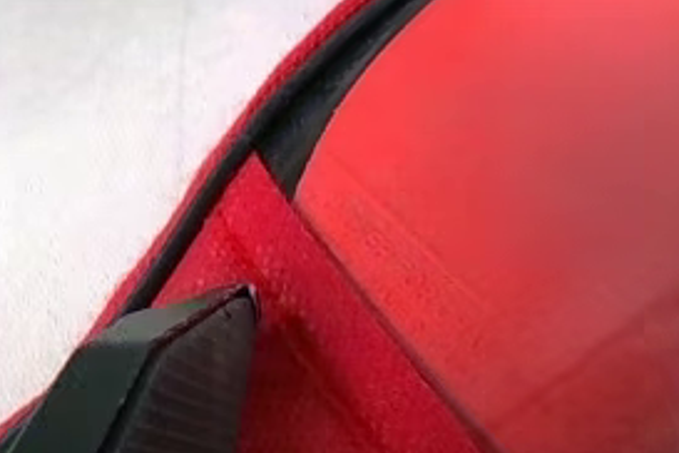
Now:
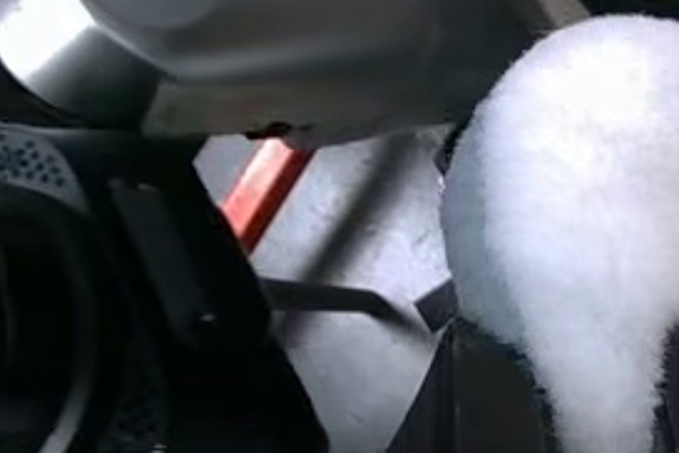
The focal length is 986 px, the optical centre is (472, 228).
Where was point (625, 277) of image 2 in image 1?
moved
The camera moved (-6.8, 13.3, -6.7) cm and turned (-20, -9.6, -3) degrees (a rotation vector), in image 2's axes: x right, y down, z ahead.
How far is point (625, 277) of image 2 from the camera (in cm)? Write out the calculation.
In image 1: it moved, so can't triangulate
Depth by eye ≈ 7.8 cm
